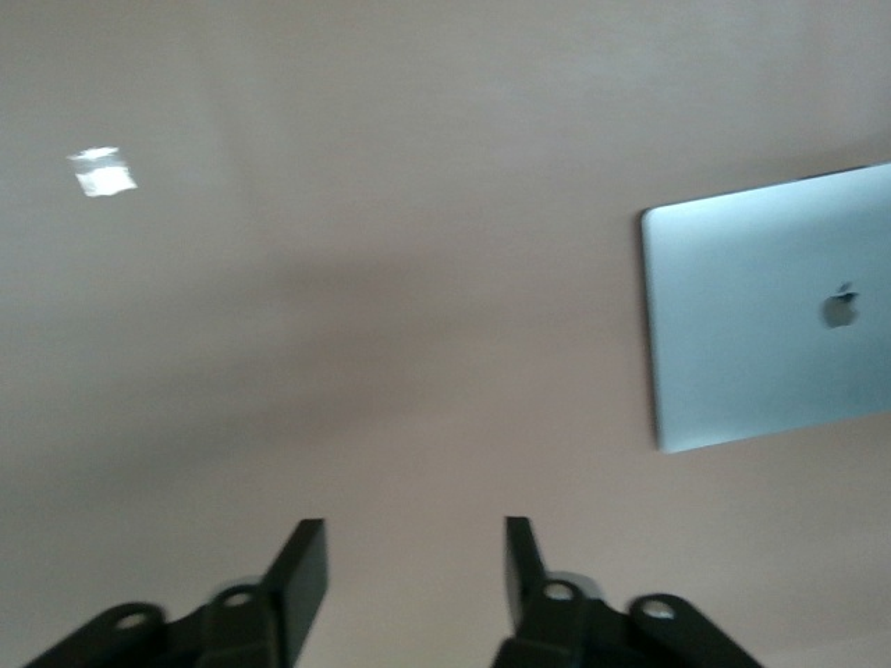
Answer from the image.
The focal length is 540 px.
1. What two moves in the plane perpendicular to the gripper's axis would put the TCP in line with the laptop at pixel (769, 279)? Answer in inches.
The gripper should go 10 inches to the right and 3 inches up.
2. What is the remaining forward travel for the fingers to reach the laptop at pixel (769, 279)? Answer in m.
Estimated 0.27 metres.
